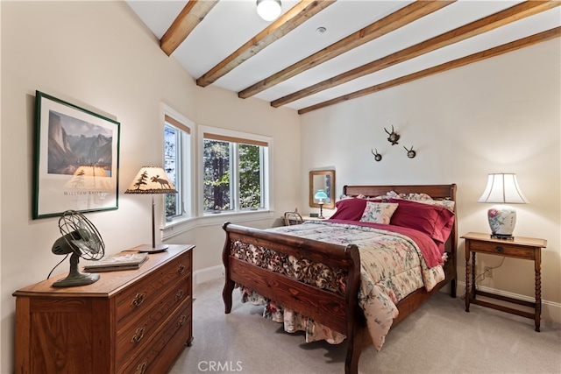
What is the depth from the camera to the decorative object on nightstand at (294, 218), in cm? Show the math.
Edge pixels: (283, 219), (303, 220)
Physical size across the view ≈ 36.1 cm
Apparent size = √((303 - 283)² + (220 - 219)²) = 20 px
Focal length ≈ 260 px
Depth = focal length × physical size / apparent size = 260 × 36.1 / 20 = 469.3 cm
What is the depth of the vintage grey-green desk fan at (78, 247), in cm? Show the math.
Edge pixels: (75, 210), (75, 287)
Physical size across the view ≈ 39.5 cm
Apparent size = 287 - 210 = 77 px
Depth = focal length × physical size / apparent size = 260 × 39.5 / 77 = 133.4 cm
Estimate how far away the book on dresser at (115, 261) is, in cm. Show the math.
Edge pixels: (86, 265), (146, 260)
Physical size across the view ≈ 36.2 cm
Apparent size = √((146 - 86)² + (265 - 260)²) = 60 px
Depth = focal length × physical size / apparent size = 260 × 36.2 / 60 = 156.9 cm
